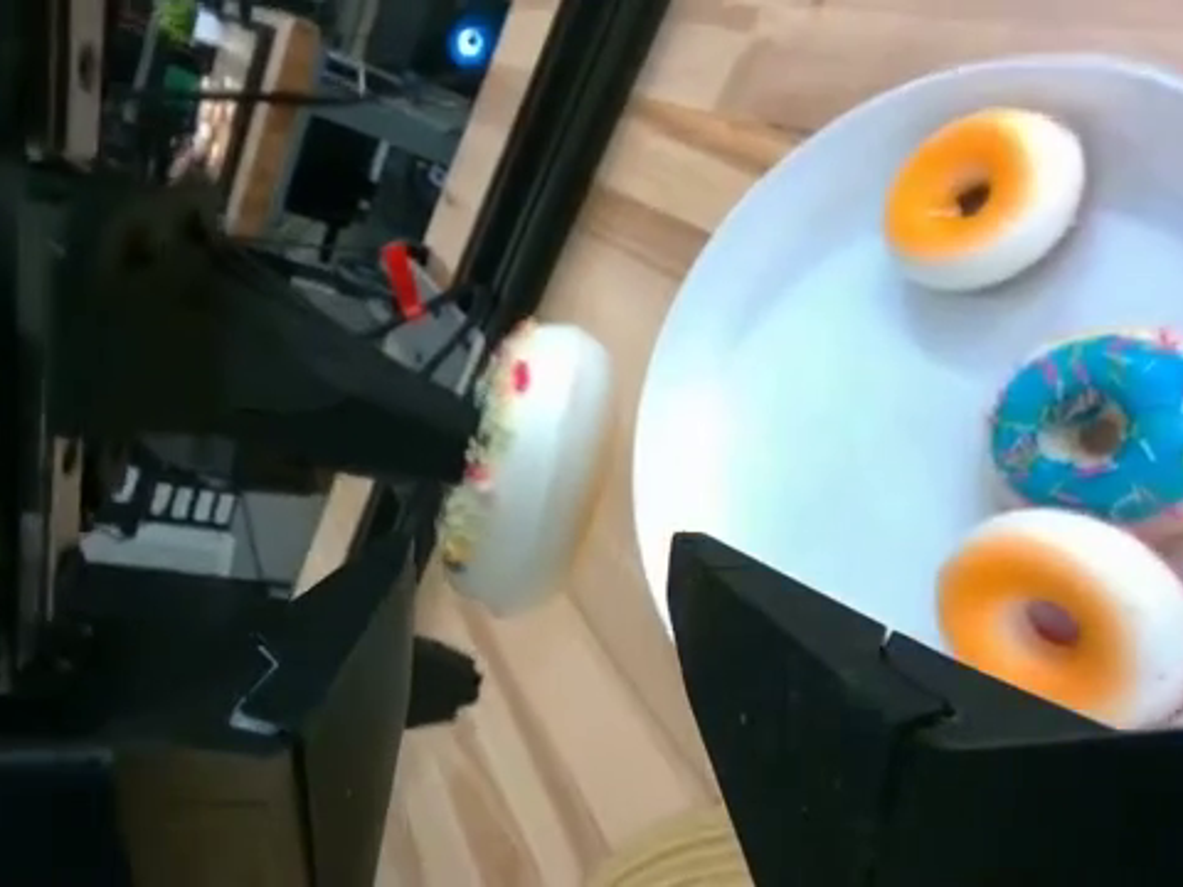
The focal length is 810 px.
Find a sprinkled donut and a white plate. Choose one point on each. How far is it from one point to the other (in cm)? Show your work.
Sprinkled donut: at (1117, 420), depth ≈ 17.5 cm
White plate: at (826, 370), depth ≈ 26.1 cm
Difference across the image ≈ 3.3 cm
Depth difference = 26.1 − 17.5 = 8.6 cm
Total distance = √(difference across the image² + depth difference²) = √(3.3² + 8.6²) = 9.2 cm
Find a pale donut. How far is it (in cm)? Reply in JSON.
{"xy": [987, 188], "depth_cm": 21.0}
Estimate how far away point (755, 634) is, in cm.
8.0
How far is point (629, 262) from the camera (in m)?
0.37
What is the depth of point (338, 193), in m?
2.80
